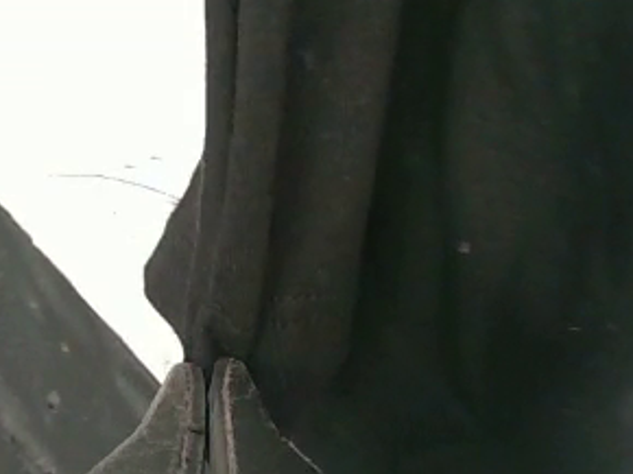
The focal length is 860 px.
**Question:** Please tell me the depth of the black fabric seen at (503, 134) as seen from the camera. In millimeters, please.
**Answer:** 173 mm.

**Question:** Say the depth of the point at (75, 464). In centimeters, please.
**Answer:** Somewhere near 25.5 cm.

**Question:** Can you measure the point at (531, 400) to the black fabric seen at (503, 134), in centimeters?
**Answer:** They're about 5.4 cm apart.

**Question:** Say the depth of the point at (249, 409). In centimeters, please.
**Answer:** I'd say 11.7 cm.

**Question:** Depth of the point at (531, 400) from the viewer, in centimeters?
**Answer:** Close to 17.8 cm.

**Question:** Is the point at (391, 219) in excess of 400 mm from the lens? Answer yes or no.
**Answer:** No.

